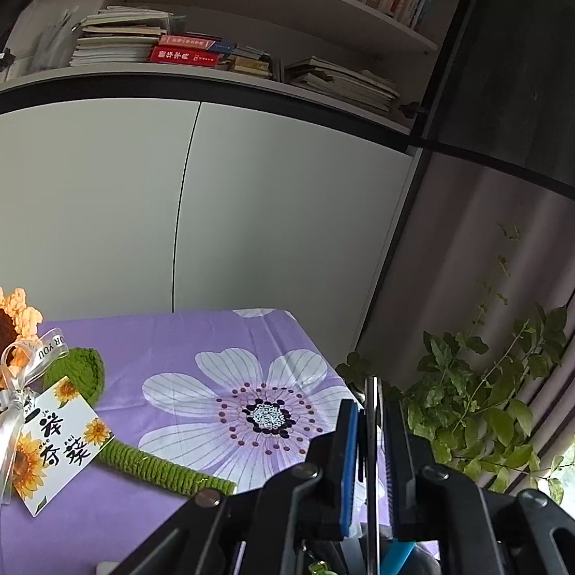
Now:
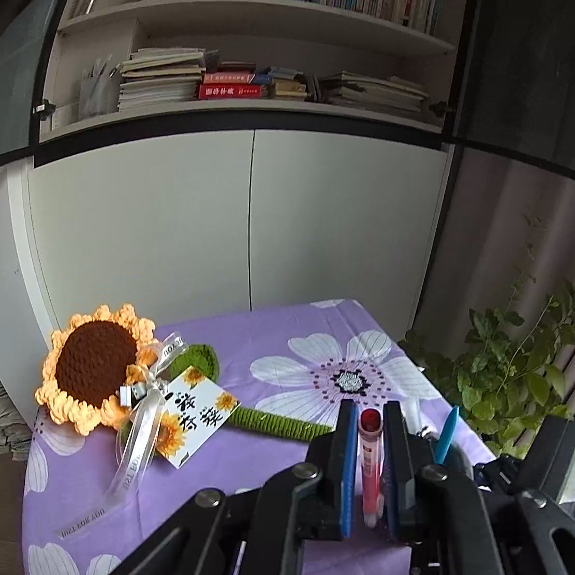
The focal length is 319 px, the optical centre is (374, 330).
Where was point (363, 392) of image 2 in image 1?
[284, 431]
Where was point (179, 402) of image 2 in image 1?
[44, 424]
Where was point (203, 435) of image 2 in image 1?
[65, 474]
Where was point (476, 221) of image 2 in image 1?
[437, 235]
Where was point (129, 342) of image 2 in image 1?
[7, 336]
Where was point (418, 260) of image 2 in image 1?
[368, 274]
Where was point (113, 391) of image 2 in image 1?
out of view
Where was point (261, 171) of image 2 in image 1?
[200, 149]
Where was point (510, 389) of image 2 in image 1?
[468, 426]
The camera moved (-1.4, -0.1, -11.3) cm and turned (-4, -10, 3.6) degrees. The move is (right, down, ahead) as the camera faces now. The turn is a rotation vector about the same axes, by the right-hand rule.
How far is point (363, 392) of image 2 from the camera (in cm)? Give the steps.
In image 1: (284, 431)
Lens distortion: too large to triangulate
Depth by eye ≈ 41.8 cm
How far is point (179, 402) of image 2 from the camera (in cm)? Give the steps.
In image 1: (44, 424)
Lens distortion: too large to triangulate
Depth by eye ≈ 30.1 cm
